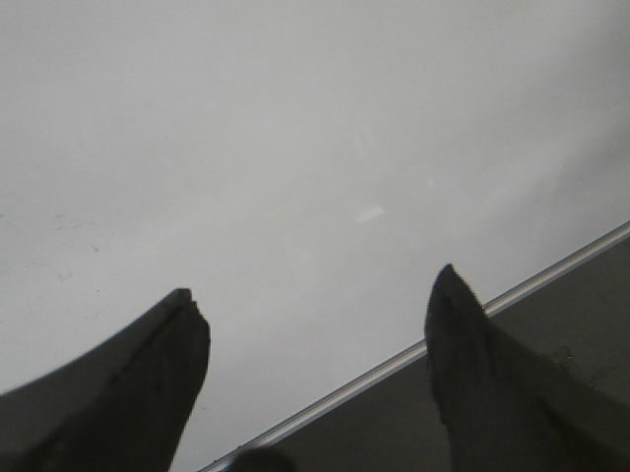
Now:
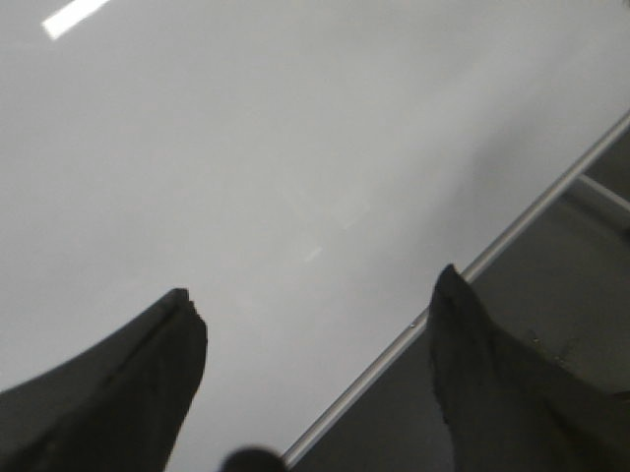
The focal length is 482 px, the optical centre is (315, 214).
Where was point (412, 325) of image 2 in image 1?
hidden
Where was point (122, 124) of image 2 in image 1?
[265, 35]
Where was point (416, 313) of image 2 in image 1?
[486, 297]
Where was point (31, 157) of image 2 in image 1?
[173, 48]
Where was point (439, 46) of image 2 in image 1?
[596, 25]
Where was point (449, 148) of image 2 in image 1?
[571, 137]
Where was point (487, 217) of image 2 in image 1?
[585, 219]
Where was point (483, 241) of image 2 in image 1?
[574, 242]
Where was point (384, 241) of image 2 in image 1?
[477, 217]
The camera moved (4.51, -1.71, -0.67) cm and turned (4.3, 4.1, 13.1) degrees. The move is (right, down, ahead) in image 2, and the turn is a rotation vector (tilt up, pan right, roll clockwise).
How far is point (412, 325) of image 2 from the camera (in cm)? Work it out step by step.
Match in image 1: hidden, so can't triangulate
Estimated depth ≈ 44.6 cm
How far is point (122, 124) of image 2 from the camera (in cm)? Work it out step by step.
Match in image 1: (265, 35)
Lens distortion: small
With the camera's turn undone = (265, 35) rotated by (-4.3, -4.1, -13.1) degrees = (197, 92)
Parallax in x = 197 - 122 = 75 px
Pixels from centre = 197 - 315 = -118 px
Depth = (focal length × move right - pixels from centre × move ahead) / parallax = (482 × 4.51 - (-118) × (-0.67)) / 75 = (2173.82 - 79.06) / 75 = 2094.76 / 75 = 27.9 cm
